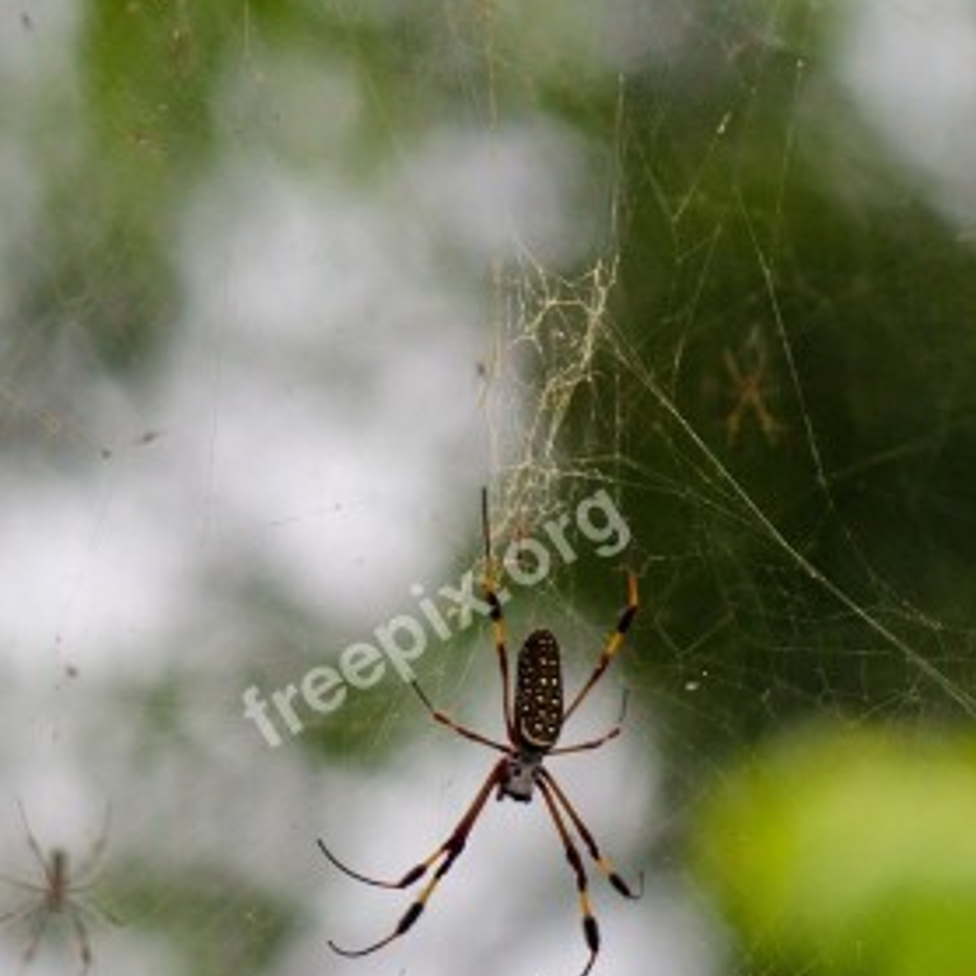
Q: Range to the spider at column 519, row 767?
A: 66.2 centimeters
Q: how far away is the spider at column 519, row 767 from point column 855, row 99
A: 15.7 centimeters
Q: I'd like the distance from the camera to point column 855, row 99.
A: 69.1 centimeters
